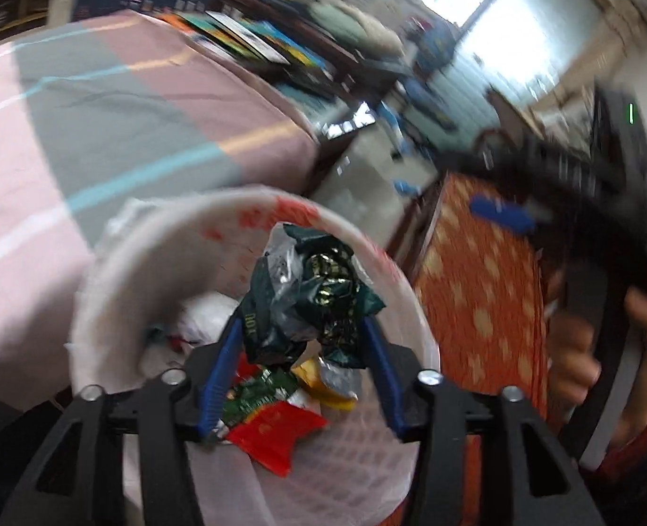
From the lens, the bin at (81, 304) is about 125 millimeters away.
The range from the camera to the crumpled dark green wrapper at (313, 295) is 97 millimeters.
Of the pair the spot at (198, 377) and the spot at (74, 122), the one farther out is the spot at (74, 122).
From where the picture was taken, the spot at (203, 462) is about 189 millimeters away.
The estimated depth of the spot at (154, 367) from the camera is 216 millimeters.
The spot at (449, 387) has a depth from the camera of 72 millimeters.
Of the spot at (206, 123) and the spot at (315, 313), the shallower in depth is the spot at (315, 313).
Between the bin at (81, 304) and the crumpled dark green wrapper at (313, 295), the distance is 140 millimeters.
